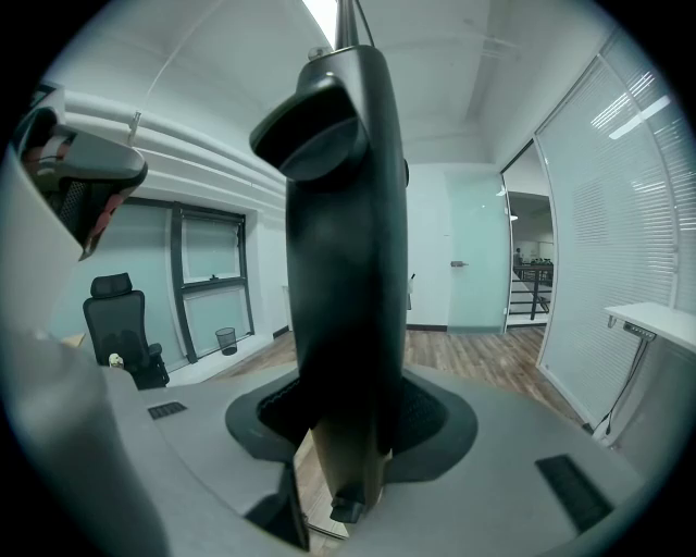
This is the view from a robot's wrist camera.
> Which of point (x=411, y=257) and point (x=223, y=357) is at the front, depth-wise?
point (x=223, y=357)
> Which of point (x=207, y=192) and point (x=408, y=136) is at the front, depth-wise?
point (x=207, y=192)
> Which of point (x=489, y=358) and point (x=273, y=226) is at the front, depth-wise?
point (x=489, y=358)
